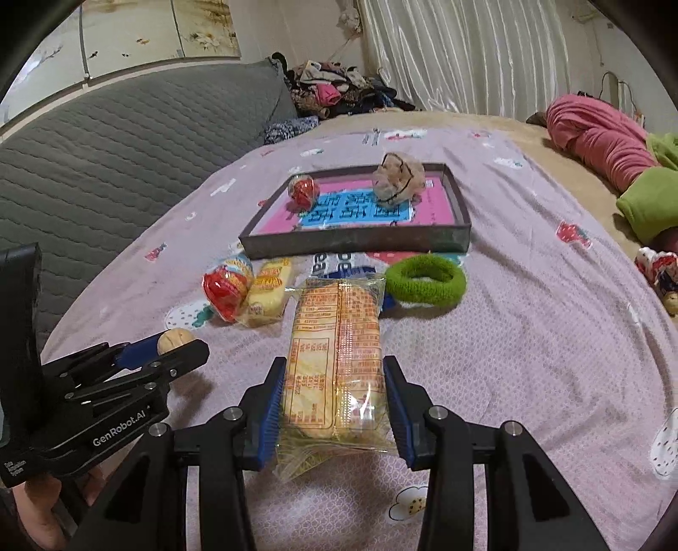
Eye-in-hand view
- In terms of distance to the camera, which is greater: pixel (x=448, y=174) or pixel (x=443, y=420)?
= pixel (x=448, y=174)
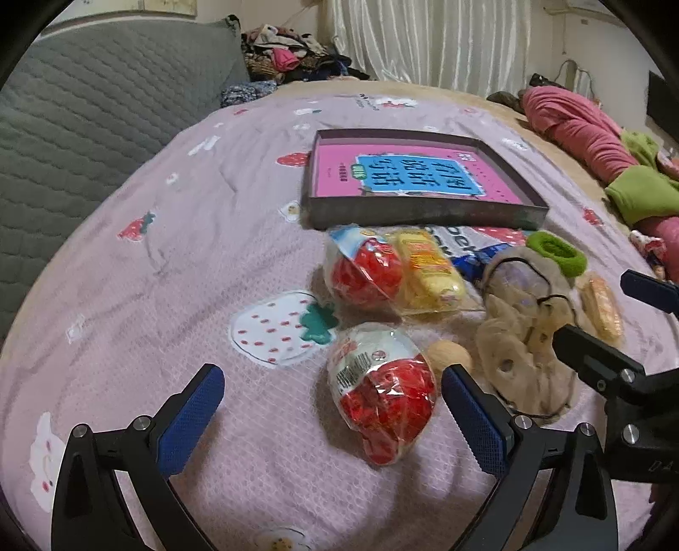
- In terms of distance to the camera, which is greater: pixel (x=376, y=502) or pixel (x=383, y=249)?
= pixel (x=383, y=249)
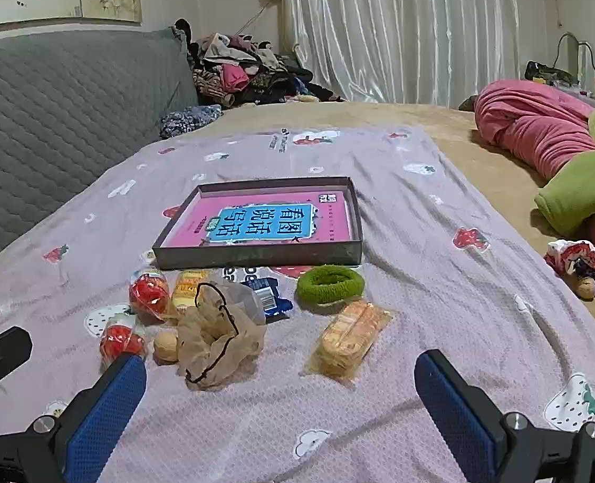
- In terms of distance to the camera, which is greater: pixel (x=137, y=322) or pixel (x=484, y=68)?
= pixel (x=484, y=68)
